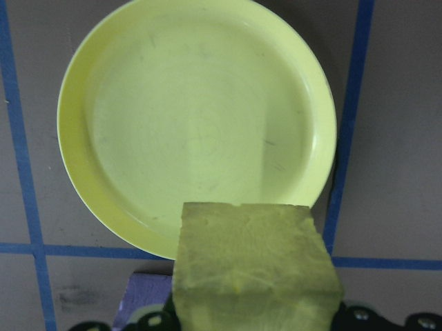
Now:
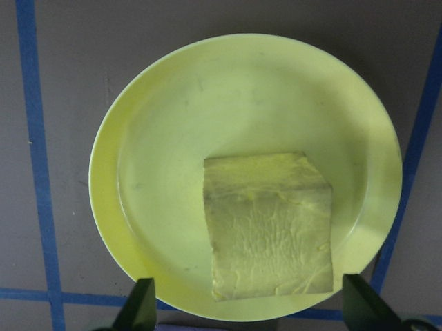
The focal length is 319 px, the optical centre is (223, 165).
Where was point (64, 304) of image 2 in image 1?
[47, 256]
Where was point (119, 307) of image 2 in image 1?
[96, 258]
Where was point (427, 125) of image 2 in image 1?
[362, 72]
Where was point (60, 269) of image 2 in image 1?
[41, 222]
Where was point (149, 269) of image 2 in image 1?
[119, 216]
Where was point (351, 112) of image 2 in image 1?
[289, 61]
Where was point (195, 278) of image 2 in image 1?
[162, 226]
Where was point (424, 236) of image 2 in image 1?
[371, 180]
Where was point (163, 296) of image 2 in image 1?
[132, 240]
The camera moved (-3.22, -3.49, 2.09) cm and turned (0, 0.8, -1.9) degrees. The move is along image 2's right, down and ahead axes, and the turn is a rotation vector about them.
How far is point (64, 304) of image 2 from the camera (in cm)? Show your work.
Same point in image 1: (47, 256)
Lens distortion: small
With the camera's turn undone = (47, 256) rotated by (0, -0.8, 1.9) degrees = (38, 251)
Disparity in y = 251 - 304 = -53 px
Pixels from centre = 251 - 165 = 86 px
Depth = (focal length * move down - pixels from centre * move ahead) / disparity = (319 * (-3.49) - 86 * 2.09) / (-53) = (-1113.31 - 179.74) / (-53) = -1293.05 / (-53) = 24.4 cm
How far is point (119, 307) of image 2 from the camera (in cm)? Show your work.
Same point in image 1: (96, 258)
Lens distortion: small
With the camera's turn undone = (96, 258) rotated by (0, -0.8, 1.9) degrees = (88, 254)
Disparity in y = 254 - 307 = -53 px
Pixels from centre = 254 - 165 = 89 px
Depth = (focal length * move down - pixels from centre * move ahead) / disparity = (319 * (-3.49) - 89 * 2.09) / (-53) = (-1113.31 - 186.01) / (-53) = -1299.32 / (-53) = 24.5 cm
